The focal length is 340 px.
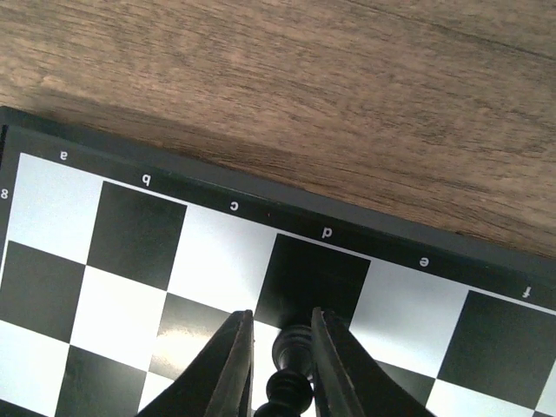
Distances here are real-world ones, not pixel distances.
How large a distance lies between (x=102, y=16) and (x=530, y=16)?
0.15 m

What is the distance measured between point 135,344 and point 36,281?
0.145 feet

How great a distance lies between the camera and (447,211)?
121 mm

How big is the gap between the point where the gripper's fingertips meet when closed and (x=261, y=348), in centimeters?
2.6

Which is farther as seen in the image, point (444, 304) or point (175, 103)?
point (175, 103)

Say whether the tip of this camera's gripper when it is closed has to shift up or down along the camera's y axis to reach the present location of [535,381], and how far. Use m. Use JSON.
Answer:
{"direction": "down", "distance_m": 0.021}

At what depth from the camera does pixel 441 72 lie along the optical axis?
0.12 meters

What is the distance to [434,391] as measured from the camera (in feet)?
0.36

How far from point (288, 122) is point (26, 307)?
0.12 m

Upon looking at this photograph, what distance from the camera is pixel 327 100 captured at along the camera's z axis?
12.2 cm

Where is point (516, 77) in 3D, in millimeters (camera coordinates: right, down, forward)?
(82, -44, 114)

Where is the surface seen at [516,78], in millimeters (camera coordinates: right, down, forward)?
(82, -44, 114)

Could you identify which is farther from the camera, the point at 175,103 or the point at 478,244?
the point at 175,103

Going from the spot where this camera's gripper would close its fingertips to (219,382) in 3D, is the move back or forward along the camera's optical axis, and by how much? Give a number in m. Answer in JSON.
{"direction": "back", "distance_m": 0.036}

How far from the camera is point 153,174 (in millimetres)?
115

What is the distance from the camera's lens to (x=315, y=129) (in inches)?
4.86

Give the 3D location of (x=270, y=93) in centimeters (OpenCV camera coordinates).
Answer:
(-0.2, -4.2, 12.4)

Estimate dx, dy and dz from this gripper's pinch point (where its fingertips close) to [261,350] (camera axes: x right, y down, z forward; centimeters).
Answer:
(-0.7, 1.4, 2.1)

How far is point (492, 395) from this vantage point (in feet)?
0.36

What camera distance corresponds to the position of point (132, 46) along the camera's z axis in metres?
0.13

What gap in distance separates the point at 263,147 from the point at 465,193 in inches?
2.92

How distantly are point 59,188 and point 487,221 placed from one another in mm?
153

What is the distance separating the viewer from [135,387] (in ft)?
0.41

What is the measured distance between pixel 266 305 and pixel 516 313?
0.260 feet
